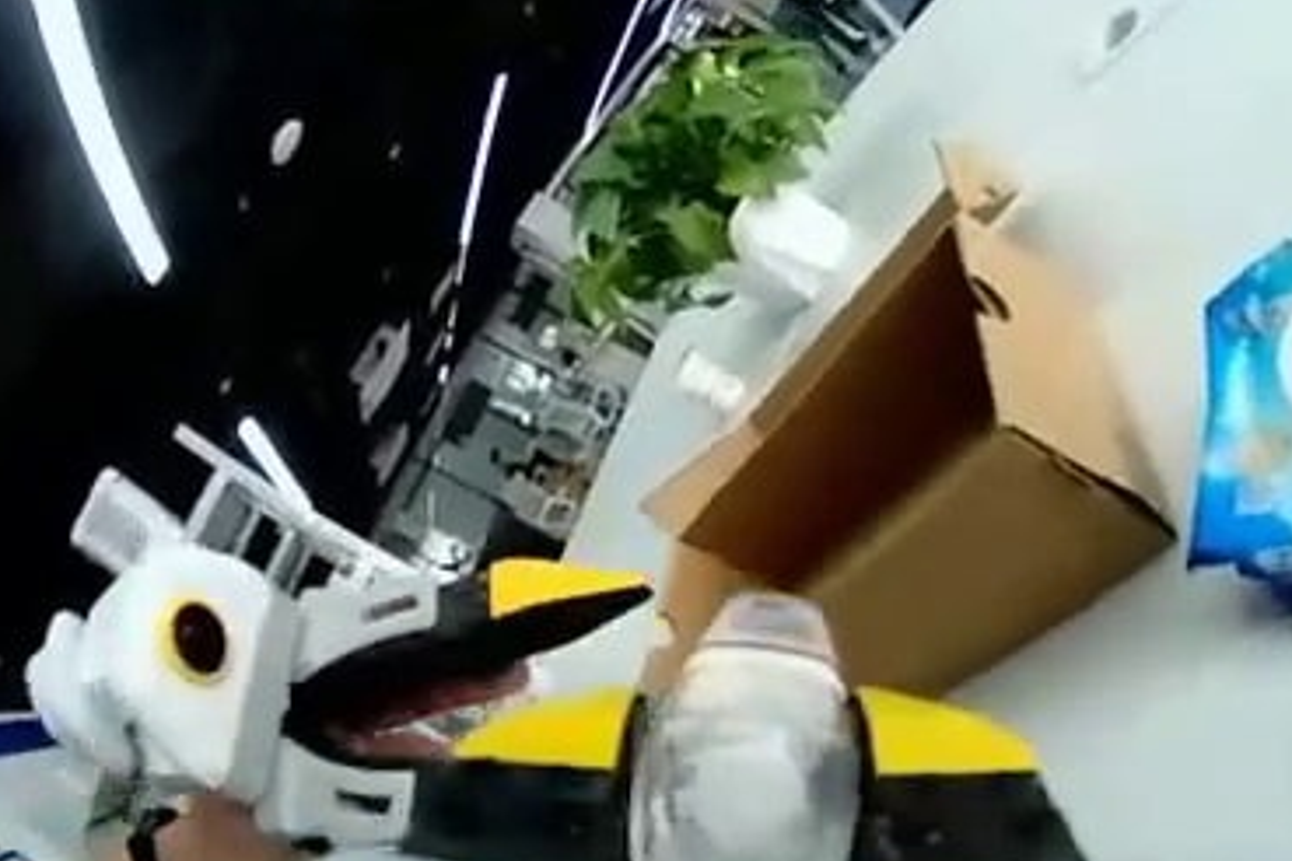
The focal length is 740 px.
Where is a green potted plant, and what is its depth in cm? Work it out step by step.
Location: (716, 141)
Endpoints: (577, 196), (801, 160)
Size in the image = sqrt((801 - 577)^2 + (196 - 160)^2) = 227 px
True size: about 23.4 cm
Depth = focal length * true size / size in the image = 740 * 23.4 / 227 = 76.3 cm
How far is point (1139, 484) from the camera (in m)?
0.229
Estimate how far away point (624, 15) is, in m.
5.447
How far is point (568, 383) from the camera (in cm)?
562.4
